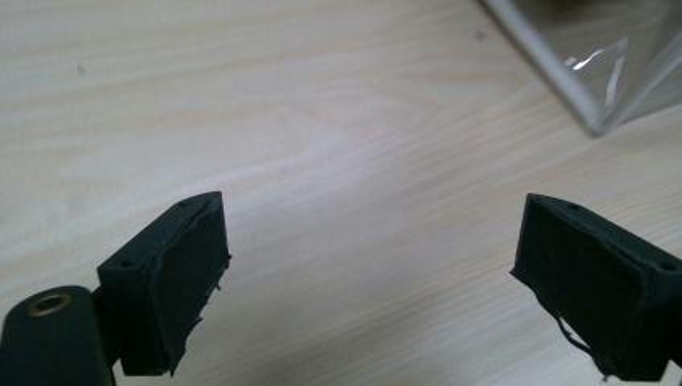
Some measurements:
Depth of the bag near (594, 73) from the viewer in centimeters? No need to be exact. 20 cm
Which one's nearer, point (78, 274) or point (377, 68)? Point (78, 274)
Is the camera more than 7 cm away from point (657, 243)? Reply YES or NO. YES
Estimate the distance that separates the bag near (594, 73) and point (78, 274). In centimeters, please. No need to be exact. 26 cm
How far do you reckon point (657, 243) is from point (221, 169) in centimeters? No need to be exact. 19 cm
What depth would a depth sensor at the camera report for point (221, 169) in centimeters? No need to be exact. 14 cm
